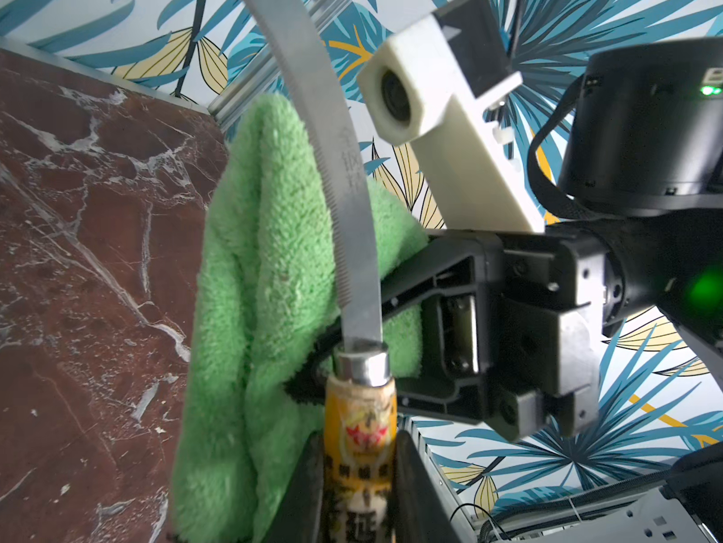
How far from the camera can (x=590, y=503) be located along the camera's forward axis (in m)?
0.61

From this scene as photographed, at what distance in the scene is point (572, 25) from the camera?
46.5cm

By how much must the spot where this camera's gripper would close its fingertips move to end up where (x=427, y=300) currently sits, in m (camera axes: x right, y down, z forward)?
(0.026, -0.040, 0.020)

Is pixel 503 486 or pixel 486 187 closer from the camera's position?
pixel 486 187

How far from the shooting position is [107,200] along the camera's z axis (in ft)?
1.02

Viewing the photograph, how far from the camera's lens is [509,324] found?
0.359ft

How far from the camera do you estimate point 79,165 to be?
0.30 meters

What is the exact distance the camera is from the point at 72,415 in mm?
215

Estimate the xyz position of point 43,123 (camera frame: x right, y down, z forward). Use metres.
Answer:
(-0.309, -0.134, 0.291)

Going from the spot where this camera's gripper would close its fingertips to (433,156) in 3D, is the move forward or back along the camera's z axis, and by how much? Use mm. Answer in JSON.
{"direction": "forward", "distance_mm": 34}

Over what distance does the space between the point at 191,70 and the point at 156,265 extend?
1.195ft

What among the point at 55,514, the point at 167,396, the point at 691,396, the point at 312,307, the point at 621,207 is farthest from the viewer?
the point at 691,396

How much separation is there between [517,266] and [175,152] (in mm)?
485

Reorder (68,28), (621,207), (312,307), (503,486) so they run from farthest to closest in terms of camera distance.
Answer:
(503,486) → (68,28) → (621,207) → (312,307)

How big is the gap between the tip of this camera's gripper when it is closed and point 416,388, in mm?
30

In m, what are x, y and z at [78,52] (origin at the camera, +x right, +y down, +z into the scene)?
(-0.354, -0.256, 0.375)

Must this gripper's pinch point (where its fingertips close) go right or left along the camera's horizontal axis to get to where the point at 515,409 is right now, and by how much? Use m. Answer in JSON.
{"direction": "right", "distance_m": 0.054}

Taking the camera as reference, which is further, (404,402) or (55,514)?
(55,514)

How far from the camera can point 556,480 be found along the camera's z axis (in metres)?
0.65

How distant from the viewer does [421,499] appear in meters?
0.07

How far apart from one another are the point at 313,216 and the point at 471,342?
69 mm

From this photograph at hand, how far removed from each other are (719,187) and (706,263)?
37 millimetres

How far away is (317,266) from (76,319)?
0.27m

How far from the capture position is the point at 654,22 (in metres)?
0.44

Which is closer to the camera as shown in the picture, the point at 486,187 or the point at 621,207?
the point at 486,187

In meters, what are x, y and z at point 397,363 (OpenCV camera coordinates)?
(0.014, 0.033, 0.118)

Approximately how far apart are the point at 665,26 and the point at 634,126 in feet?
1.69
